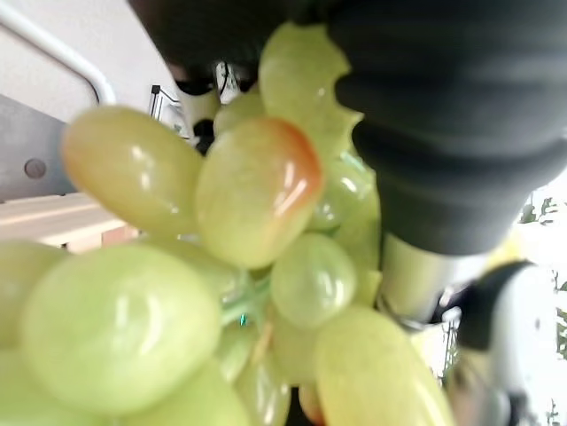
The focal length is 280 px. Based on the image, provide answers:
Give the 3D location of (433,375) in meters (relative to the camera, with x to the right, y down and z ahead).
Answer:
(0.039, 0.040, 0.076)

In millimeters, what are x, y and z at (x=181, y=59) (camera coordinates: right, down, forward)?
(-33, -52, 85)

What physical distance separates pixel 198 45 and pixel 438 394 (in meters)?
0.115

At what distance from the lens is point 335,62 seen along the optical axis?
6.8cm

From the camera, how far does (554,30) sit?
3.9cm

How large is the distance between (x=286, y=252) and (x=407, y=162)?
0.146 feet

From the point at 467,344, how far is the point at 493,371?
12mm

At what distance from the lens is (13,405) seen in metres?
0.053

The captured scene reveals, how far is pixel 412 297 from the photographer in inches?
3.04

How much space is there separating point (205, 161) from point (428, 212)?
59mm

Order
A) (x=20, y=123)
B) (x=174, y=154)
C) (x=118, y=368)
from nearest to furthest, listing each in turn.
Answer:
(x=118, y=368) < (x=174, y=154) < (x=20, y=123)

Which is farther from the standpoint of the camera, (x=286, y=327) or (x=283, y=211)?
(x=286, y=327)

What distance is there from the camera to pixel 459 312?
8.4 centimetres

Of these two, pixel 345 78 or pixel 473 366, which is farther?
pixel 473 366

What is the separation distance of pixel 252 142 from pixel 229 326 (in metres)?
0.056

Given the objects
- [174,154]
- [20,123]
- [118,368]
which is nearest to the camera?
[118,368]

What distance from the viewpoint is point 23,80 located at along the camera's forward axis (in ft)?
1.946

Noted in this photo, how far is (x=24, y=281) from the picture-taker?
0.207 ft

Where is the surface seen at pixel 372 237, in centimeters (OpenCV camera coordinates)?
(2.6, 0.3, 8.8)

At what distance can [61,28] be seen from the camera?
0.675m

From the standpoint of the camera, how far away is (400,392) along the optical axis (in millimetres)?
68

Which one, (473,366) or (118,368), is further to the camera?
(473,366)
